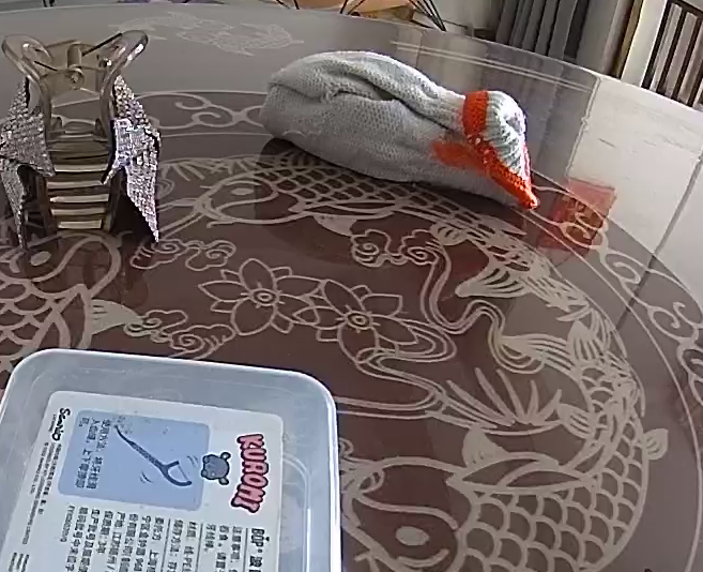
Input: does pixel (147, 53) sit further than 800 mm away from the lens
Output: No
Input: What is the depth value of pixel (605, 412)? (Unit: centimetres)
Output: About 18.4 cm
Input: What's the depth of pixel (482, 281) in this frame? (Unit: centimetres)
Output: About 21.8 cm
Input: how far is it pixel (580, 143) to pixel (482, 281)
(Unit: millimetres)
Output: About 197 mm
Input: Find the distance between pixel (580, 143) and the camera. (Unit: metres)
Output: About 0.368 m
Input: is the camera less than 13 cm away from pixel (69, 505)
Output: Yes
